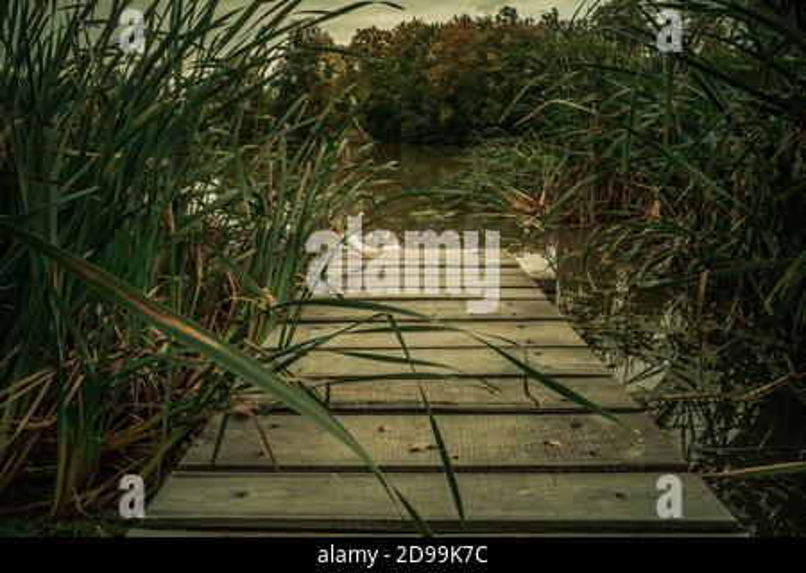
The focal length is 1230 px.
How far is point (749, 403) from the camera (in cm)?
292.8
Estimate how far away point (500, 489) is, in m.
2.17
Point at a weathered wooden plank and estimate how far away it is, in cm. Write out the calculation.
Location: (405, 534)
Edge pixels: (126, 534), (744, 534)
Size in the image = 744 - 126 = 618 px
Real size ≈ 101.9 cm
Depth = focal length × real size / size in the image = 1230 × 101.9 / 618 = 202.8 cm
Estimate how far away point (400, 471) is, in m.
2.24
